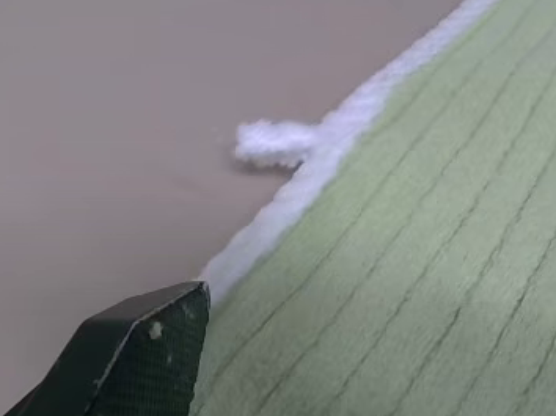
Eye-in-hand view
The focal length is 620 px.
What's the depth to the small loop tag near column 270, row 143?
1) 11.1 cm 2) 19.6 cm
2) 19.6 cm
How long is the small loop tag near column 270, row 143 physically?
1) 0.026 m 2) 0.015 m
1) 0.026 m
